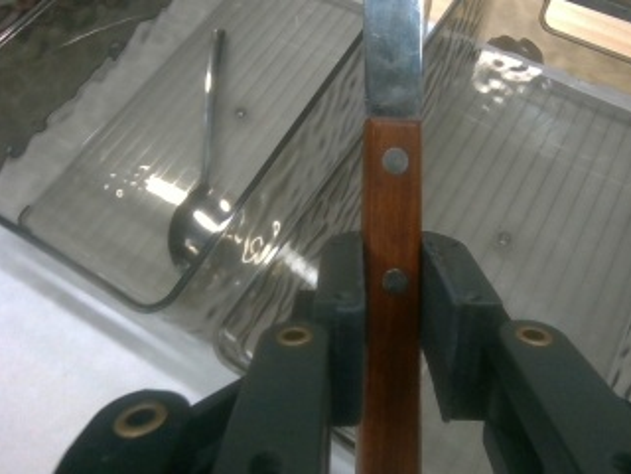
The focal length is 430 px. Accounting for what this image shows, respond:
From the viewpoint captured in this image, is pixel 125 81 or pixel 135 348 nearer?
pixel 135 348

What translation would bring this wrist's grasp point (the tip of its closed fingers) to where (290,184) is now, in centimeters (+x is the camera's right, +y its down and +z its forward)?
(-3.0, -3.3, 9.2)

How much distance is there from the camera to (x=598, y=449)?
0.044m

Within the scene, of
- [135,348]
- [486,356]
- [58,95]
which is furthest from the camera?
[58,95]

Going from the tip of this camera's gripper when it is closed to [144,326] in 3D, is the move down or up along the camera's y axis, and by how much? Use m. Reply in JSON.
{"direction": "down", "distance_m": 0.039}

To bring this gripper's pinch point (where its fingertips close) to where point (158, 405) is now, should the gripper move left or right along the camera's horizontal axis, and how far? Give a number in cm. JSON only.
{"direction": "left", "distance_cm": 4.0}

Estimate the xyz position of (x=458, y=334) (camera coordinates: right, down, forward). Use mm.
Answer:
(24, 16, 69)

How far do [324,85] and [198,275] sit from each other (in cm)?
9.8

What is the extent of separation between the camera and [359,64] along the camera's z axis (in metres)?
0.212

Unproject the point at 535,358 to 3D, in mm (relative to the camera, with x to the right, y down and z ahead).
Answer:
(33, 18, 61)

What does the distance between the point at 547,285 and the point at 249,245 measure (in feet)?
0.511

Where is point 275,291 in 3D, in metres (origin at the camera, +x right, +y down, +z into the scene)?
(-0.015, 0.021, 0.166)

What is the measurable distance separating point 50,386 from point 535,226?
270 mm

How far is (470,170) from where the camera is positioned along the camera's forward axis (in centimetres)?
25.0

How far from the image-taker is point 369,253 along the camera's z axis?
8.5 cm

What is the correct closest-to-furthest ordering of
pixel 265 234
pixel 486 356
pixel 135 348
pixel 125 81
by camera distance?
1. pixel 486 356
2. pixel 265 234
3. pixel 135 348
4. pixel 125 81

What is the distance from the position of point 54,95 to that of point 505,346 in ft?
0.897

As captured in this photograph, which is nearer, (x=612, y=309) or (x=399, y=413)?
(x=399, y=413)

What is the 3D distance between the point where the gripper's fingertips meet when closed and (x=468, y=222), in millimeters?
143

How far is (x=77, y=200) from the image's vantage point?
267mm

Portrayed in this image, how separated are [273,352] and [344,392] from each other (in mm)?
17

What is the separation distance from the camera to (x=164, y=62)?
306 mm

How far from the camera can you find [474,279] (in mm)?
75

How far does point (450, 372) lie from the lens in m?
0.071

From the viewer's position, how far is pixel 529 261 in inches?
8.80

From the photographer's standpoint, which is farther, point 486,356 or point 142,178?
point 142,178

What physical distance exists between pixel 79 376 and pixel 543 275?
0.808ft
